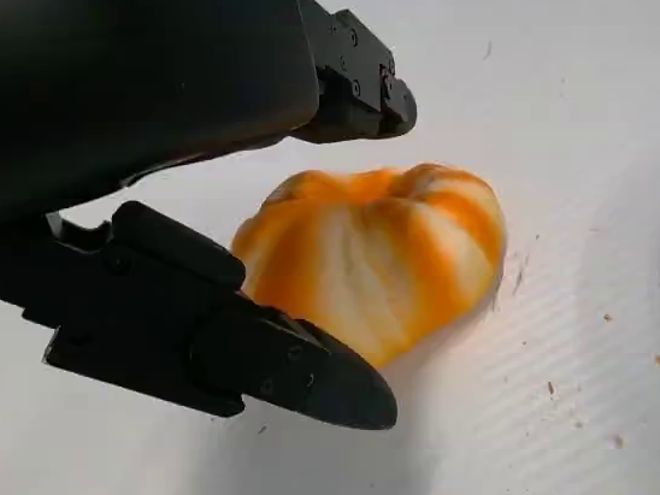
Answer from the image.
What distance separates the surface at (181,299) from the camera?

about 0.089 metres

Camera distance of the surface at (612,230)?

about 0.187 metres

Quick one: the surface at (605,479) nearer the lens than the surface at (576,299)? (yes/no)

yes

